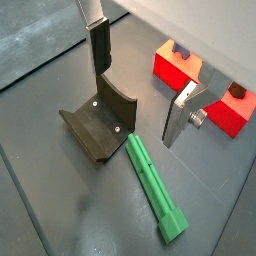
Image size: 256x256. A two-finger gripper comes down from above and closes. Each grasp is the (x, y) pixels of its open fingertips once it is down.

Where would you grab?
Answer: [[142, 196], [161, 177]]

